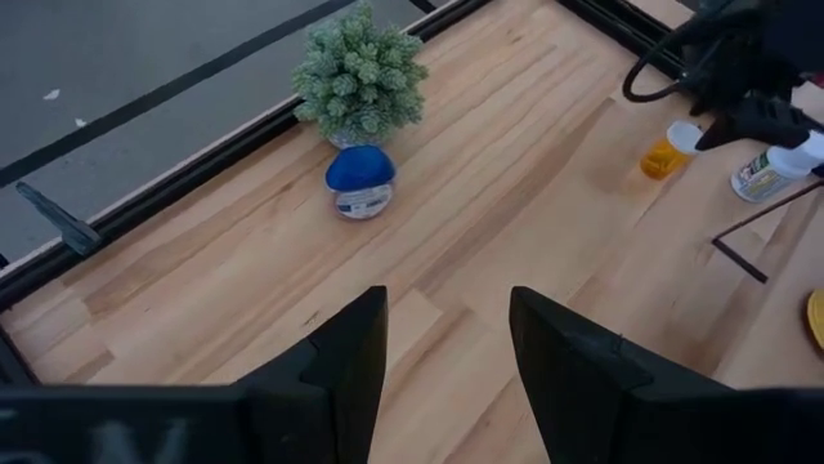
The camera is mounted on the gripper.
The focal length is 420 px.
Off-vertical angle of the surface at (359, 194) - 4°
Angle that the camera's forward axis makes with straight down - 27°
